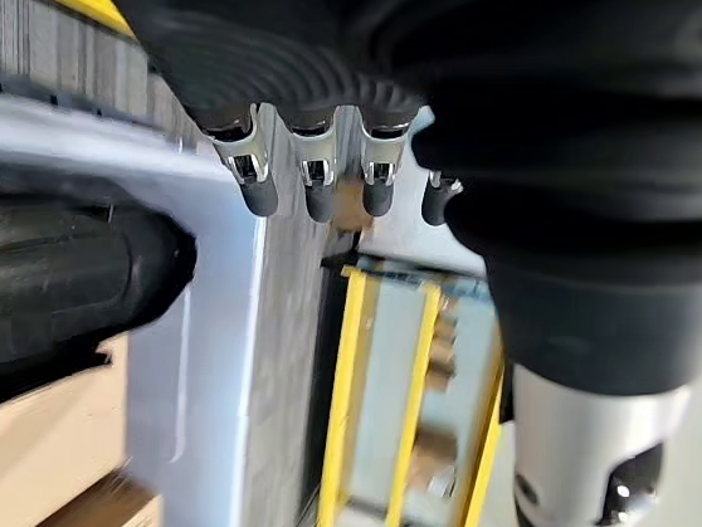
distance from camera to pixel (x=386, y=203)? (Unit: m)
Approx. 0.177 m.

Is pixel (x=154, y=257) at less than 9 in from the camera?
No.

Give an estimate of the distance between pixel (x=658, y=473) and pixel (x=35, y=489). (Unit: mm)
Approx. 411 mm.

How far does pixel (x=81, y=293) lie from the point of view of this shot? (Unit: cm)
Approx. 28.8 cm.

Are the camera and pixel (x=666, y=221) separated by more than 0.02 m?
Yes.

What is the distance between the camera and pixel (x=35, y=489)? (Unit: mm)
Approx. 296 mm.

